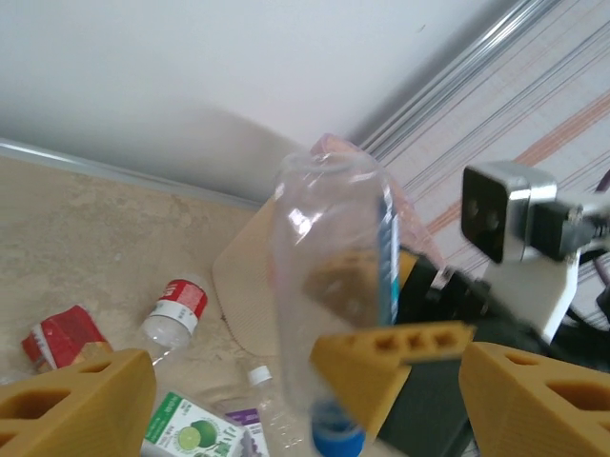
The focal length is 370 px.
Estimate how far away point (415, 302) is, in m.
0.218
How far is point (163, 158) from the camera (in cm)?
76.7
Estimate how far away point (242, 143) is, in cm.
82.6
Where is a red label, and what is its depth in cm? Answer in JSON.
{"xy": [181, 290], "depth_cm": 49.3}
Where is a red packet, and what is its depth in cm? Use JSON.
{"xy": [67, 338], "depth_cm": 36.1}
